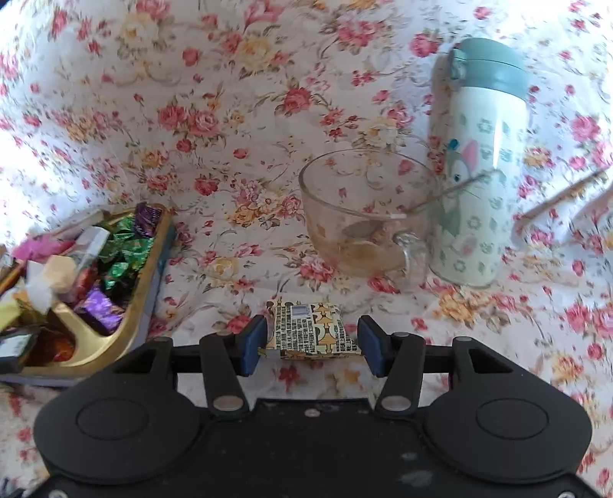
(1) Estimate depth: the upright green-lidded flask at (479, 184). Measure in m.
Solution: Looks like 0.176 m.
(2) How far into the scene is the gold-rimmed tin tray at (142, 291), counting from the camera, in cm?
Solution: Its depth is about 17.1 cm.
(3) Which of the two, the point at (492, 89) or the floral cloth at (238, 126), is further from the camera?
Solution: The floral cloth at (238, 126).
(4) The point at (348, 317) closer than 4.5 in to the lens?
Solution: No
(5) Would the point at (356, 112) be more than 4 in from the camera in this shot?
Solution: Yes
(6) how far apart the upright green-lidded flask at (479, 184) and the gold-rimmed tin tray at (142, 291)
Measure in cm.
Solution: They're about 24.9 cm apart.
